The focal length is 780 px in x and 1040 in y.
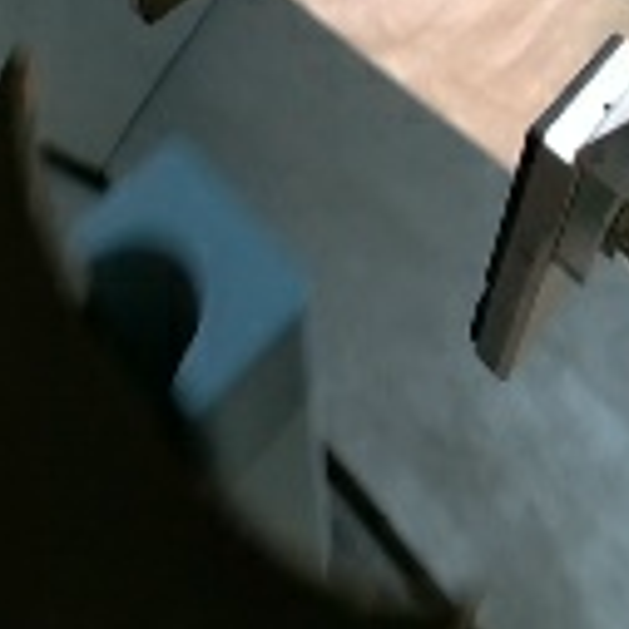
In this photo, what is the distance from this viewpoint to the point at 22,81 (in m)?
0.153

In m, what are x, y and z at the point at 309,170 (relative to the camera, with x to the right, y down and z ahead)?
(-0.003, -0.065, 0.464)

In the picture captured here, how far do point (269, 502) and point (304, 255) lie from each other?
0.286m

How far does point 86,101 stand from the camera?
1.467ft

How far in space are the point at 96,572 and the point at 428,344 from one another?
0.941ft

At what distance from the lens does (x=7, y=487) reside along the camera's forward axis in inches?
5.41

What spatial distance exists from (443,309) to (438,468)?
7.6 centimetres

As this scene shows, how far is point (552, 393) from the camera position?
384mm

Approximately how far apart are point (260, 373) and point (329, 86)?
1.351 ft

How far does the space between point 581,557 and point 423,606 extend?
0.262 m

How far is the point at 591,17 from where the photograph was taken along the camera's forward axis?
0.538 meters

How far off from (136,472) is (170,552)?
1.2cm

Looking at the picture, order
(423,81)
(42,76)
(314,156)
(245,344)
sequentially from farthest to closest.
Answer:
1. (423,81)
2. (314,156)
3. (42,76)
4. (245,344)

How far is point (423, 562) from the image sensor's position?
331mm

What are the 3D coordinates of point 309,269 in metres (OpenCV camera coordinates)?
(-0.003, -0.018, 0.419)

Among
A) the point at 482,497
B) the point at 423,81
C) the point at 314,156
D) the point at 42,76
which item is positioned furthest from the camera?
the point at 423,81

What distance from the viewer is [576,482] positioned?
0.357m

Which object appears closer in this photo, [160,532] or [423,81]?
[160,532]

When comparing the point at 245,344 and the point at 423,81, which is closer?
the point at 245,344

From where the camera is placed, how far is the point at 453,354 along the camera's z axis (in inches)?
15.49

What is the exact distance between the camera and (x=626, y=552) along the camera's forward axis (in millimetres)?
340

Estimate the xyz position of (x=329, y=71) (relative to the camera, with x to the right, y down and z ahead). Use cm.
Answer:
(1.0, -12.3, 52.3)

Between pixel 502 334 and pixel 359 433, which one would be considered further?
pixel 359 433
